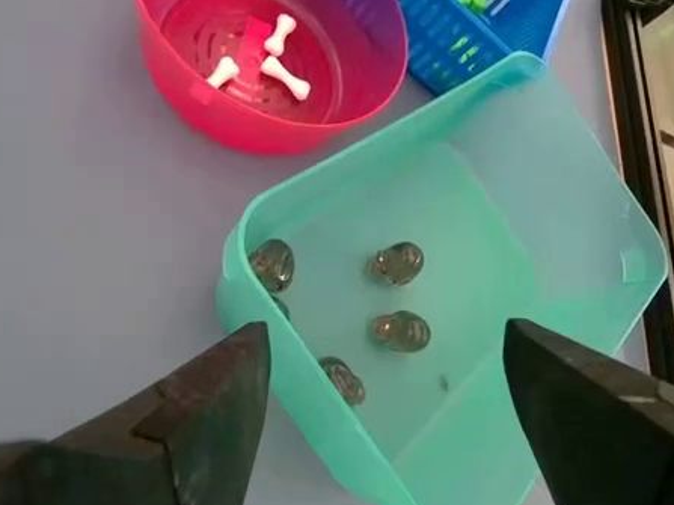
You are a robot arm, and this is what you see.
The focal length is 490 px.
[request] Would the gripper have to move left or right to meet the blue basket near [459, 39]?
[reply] Right
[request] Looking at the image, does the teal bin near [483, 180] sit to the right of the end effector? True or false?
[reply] True
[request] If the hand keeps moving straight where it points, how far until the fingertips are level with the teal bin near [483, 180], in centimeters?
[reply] 18.6 cm
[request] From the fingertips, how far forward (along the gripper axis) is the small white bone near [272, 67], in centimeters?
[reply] 15.0 cm
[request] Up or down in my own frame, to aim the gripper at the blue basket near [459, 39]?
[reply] Up
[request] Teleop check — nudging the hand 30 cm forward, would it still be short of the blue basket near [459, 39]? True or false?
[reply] False
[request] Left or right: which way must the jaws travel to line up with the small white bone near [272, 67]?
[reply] Left
